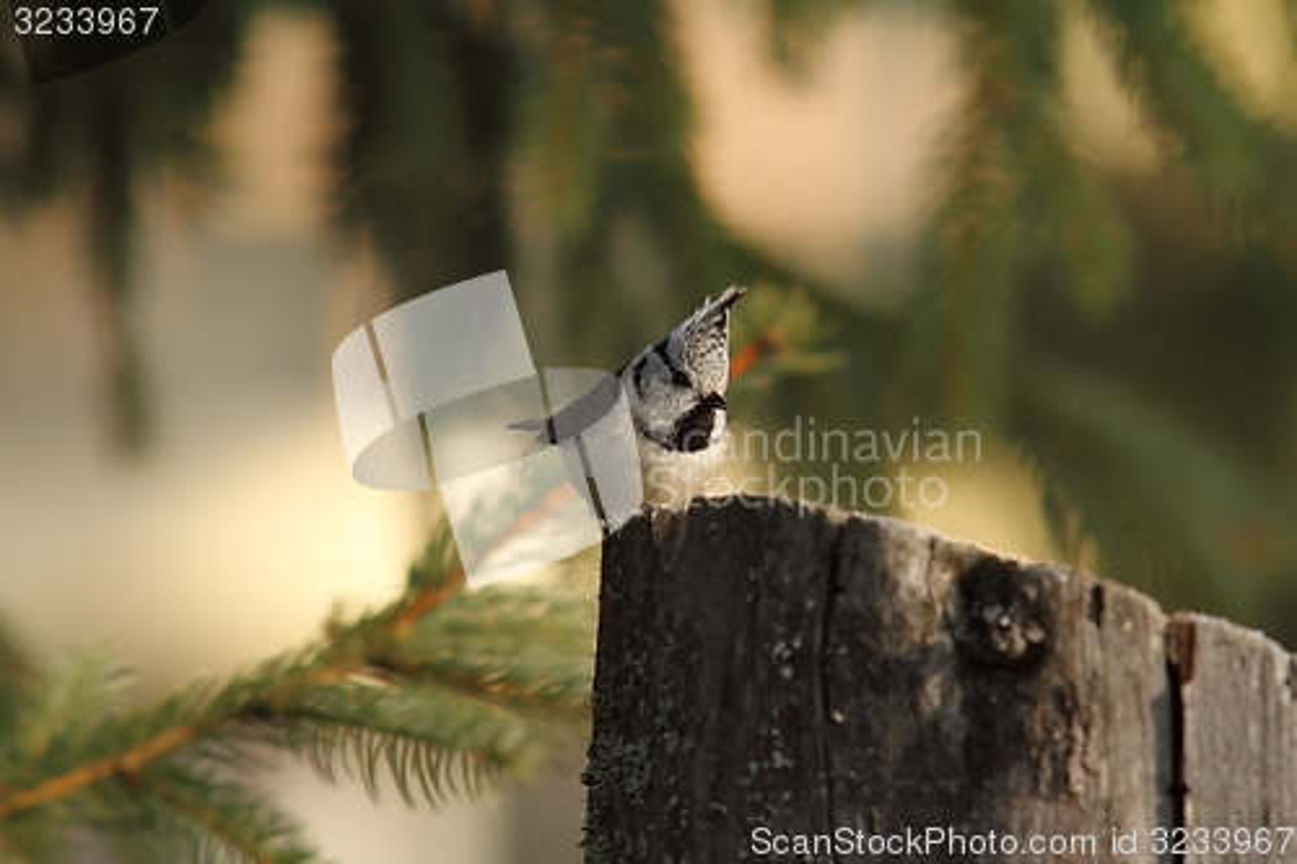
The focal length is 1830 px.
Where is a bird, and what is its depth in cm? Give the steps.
Position in the image: (657, 419)
Edge pixels: (587, 502), (745, 289)
Span in the image = √((745 - 587)² + (502 - 289)²) = 265 px
Actual span ≈ 8.0 cm
Depth = focal length · actual span / span in the image = 1830 · 8.0 / 265 = 55.2 cm
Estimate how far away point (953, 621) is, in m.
0.422
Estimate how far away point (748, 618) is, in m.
0.434
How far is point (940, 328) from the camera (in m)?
0.651
